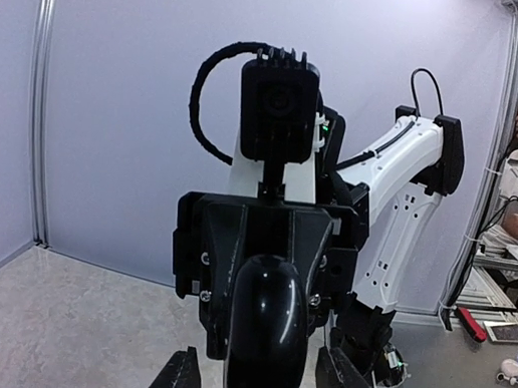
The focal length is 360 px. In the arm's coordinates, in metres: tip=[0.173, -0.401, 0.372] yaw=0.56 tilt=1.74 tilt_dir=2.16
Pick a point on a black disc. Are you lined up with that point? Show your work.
Black disc: pixel (266, 333)
Going straight down, the gripper lands at: (257, 364)
Error right in the picture: about 0.000 m
Error up in the picture: about -0.008 m (measured parallel to the ground, though from here the point appears above the landing spot)
Picture right, in the arm's axes = (cos(yaw), sin(yaw)) = (cos(0.56), sin(0.56)) = (0.847, 0.531)
Picture up, in the arm's axes = (-sin(yaw), cos(yaw)) = (-0.531, 0.847)
Move = error right * picture right + error up * picture up = 0.000 * (0.847, 0.531) + (-0.008) * (-0.531, 0.847) = (0.004, -0.007) m
Goal = tip + move = (0.173, -0.401) + (0.004, -0.007) = (0.177, -0.408) m
Length of the move = sqrt(0.004^2 + (-0.007)^2) = 0.008 m
Lined up (within 0.02 m)? 0.008 < 0.02, so yes
